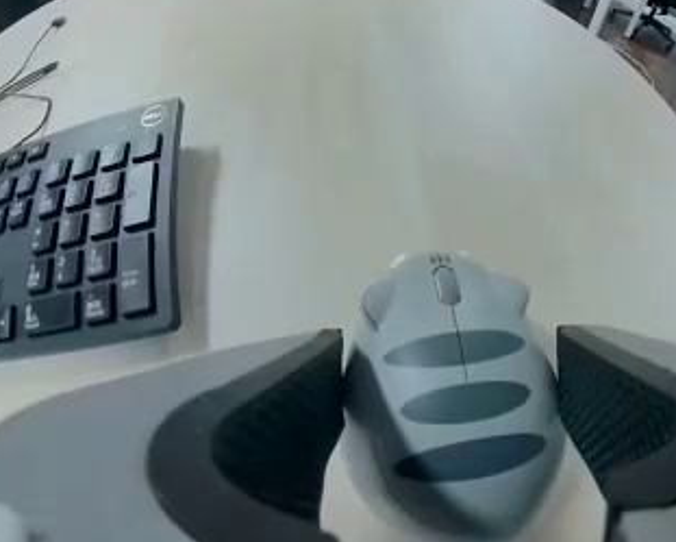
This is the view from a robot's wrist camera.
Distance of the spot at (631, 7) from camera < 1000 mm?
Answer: no
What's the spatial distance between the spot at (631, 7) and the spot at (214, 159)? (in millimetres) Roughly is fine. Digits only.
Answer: 3683
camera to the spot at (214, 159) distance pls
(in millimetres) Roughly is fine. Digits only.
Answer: 190
